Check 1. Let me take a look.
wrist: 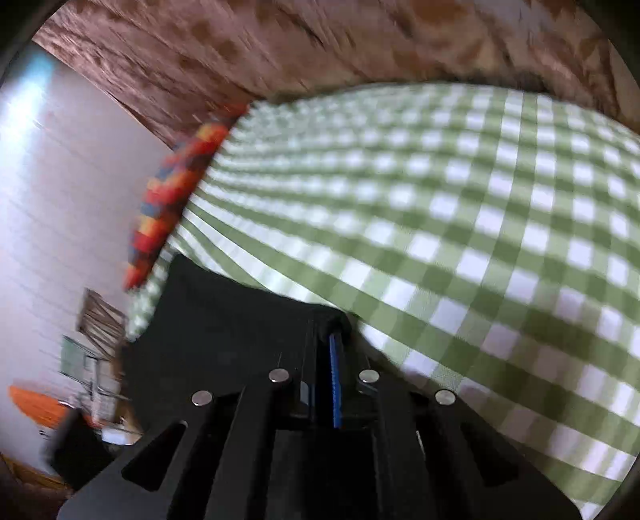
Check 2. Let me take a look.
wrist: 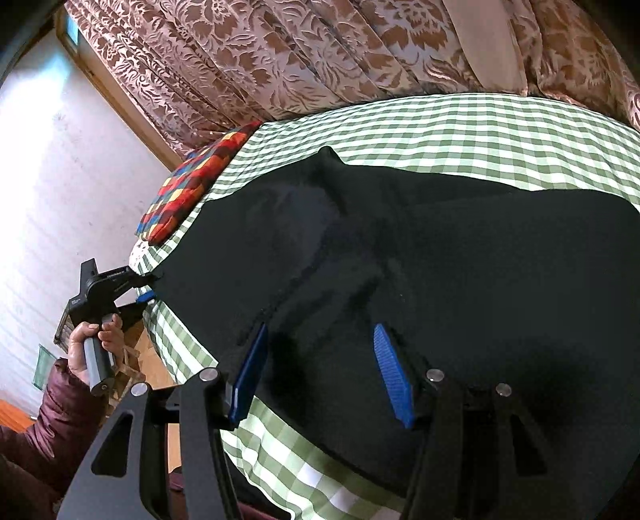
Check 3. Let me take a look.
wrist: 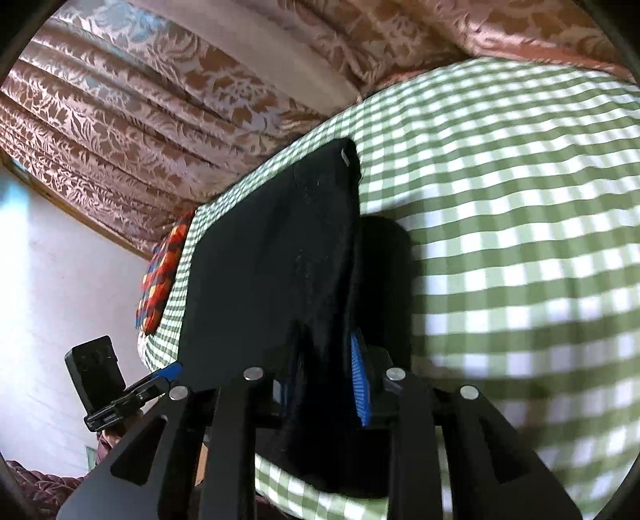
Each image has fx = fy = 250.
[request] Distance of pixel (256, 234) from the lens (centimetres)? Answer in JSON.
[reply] {"answer_cm": 21.5}
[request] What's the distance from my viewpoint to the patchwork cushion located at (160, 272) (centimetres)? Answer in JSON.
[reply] {"answer_cm": 65.7}
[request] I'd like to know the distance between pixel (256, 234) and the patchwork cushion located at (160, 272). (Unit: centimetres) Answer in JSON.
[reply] {"answer_cm": 62.7}
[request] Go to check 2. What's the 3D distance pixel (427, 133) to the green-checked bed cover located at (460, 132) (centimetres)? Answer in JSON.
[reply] {"answer_cm": 4.5}
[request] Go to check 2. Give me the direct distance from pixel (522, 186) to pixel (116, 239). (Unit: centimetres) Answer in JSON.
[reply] {"answer_cm": 193.6}
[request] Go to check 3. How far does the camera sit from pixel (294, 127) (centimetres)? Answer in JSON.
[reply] {"answer_cm": 45.2}
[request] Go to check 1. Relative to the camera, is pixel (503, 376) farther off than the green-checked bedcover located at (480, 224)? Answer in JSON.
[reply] {"answer": false}
